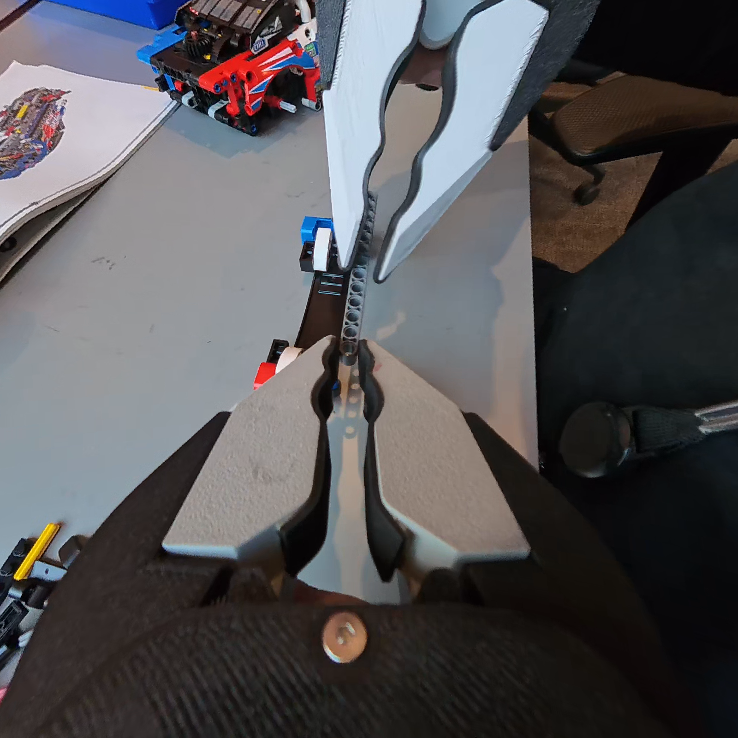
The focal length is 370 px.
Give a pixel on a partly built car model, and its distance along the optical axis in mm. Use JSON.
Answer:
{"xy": [241, 44], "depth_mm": 277}

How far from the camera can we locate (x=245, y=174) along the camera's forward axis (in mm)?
286

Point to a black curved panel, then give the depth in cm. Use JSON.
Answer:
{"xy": [320, 303], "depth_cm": 22.3}

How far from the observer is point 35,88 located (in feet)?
1.127

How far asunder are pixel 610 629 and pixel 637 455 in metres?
0.103

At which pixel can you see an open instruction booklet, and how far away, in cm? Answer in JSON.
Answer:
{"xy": [2, 164], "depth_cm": 27.9}

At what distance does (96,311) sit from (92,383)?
0.171ft

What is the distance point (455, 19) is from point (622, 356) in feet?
0.492

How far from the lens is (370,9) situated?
127 millimetres

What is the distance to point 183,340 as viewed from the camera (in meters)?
0.213

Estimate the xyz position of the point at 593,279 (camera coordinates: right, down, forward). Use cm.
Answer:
(11.8, -4.7, 20.7)

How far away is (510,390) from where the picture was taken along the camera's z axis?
0.199 meters

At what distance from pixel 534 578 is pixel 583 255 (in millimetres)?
1303

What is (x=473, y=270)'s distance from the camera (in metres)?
0.239

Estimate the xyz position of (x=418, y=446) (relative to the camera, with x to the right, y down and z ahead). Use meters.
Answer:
(0.011, 0.018, 0.086)

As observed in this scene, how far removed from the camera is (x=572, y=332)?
199 millimetres

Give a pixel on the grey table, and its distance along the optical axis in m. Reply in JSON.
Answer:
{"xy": [193, 246], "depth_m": 0.249}

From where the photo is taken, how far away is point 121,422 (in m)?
0.187

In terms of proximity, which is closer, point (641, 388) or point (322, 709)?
point (322, 709)

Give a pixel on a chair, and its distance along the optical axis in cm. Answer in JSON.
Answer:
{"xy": [624, 126], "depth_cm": 33.6}

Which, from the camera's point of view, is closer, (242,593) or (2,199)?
(242,593)

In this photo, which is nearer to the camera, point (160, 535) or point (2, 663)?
point (160, 535)
